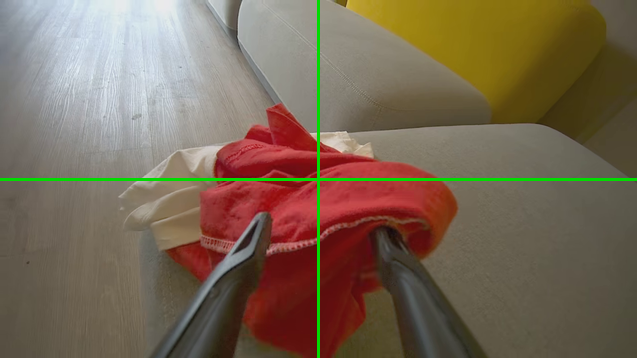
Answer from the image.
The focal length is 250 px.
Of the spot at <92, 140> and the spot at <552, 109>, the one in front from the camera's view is the spot at <92, 140>.
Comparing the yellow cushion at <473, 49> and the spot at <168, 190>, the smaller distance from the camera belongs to the spot at <168, 190>.
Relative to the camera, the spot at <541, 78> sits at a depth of 735 mm.
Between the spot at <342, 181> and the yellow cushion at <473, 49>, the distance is 1001 mm.
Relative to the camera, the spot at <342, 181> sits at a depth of 126 mm.
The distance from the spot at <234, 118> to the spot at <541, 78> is 1040 mm.
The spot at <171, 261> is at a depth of 205 mm.
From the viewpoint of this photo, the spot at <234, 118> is 953 mm away.
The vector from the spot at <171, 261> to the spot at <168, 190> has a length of 61 mm.
